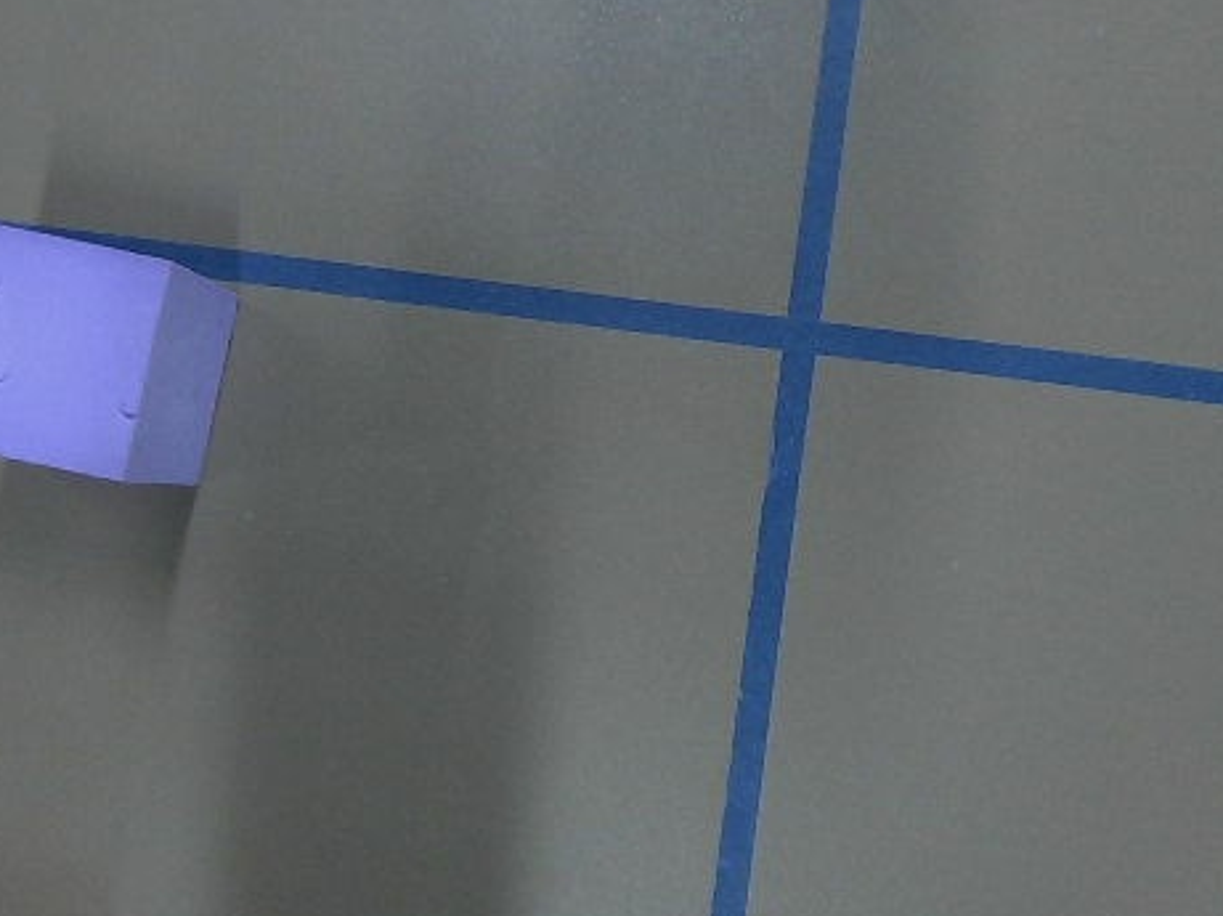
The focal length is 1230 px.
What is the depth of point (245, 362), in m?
0.384
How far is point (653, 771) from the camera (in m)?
0.369
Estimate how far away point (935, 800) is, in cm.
36.4
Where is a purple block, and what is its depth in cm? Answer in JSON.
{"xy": [75, 357], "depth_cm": 32.5}
